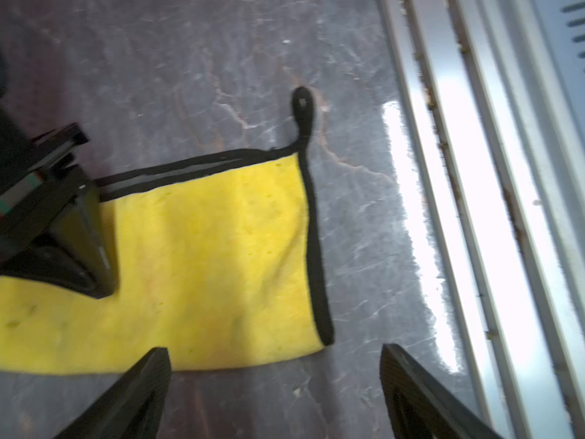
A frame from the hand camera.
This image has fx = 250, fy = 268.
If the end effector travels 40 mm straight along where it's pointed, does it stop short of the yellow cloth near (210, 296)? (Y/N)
Y

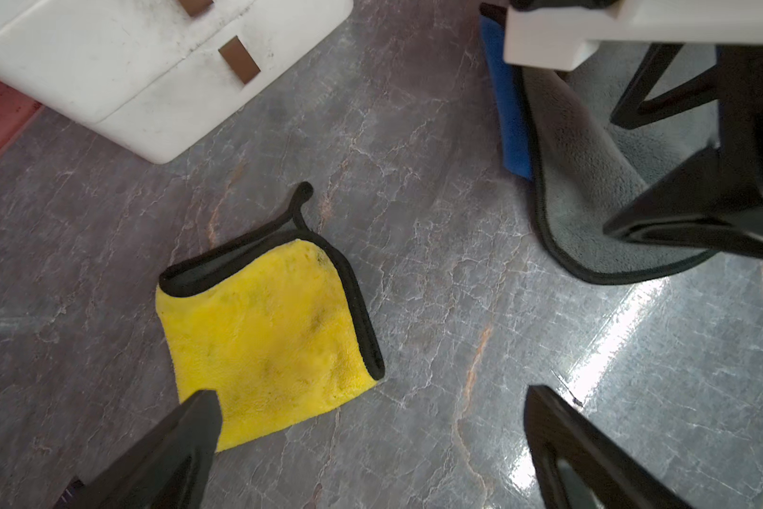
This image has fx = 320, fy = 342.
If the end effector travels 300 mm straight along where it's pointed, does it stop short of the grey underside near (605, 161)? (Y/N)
N

